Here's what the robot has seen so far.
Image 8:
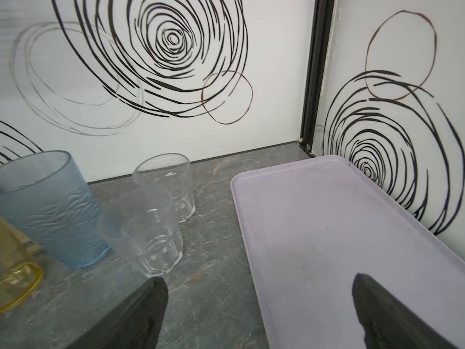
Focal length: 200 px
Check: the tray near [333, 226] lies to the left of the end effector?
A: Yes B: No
B
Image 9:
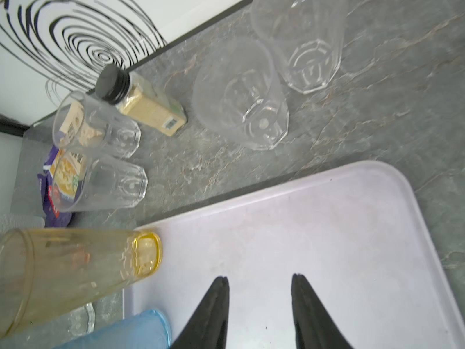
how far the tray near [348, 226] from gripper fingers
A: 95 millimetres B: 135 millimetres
B
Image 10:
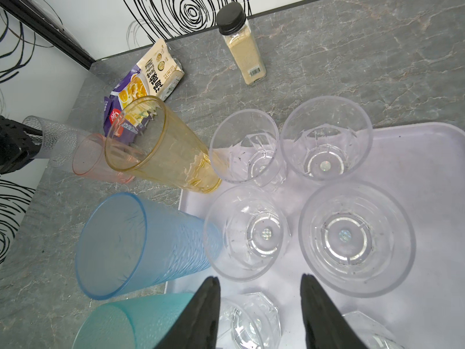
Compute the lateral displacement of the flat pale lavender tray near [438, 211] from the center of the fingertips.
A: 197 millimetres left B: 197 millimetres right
B
